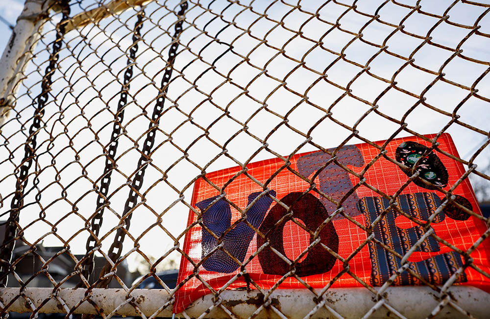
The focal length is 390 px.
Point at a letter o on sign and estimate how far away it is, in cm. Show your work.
Location: (312, 223)
Endpoints: (282, 275), (312, 195)
Size in the image = √((312 − 282)² + (275 − 195)²) = 85 px
Real size ≈ 16.4 cm
Distance = focal length × real size ÷ size in the image = 390 × 16.4 ÷ 85 = 75.2 cm
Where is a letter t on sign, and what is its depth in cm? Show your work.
Location: (334, 176)
Endpoints: (322, 152), (352, 215)
Size in the image = √((352 − 322)² + (215 − 152)²) = 70 px
Real size ≈ 14.7 cm
Distance = focal length × real size ÷ size in the image = 390 × 14.7 ÷ 70 = 81.9 cm
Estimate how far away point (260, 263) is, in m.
0.757
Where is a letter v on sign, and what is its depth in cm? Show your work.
Location: (233, 236)
Endpoints: (206, 269), (257, 191)
Size in the image = √((257 − 206)² + (269 − 191)²) = 93 px
Real size ≈ 19.0 cm
Distance = focal length × real size ÷ size in the image = 390 × 19.0 ÷ 93 = 79.7 cm
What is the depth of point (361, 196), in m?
0.756
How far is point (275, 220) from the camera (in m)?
0.796
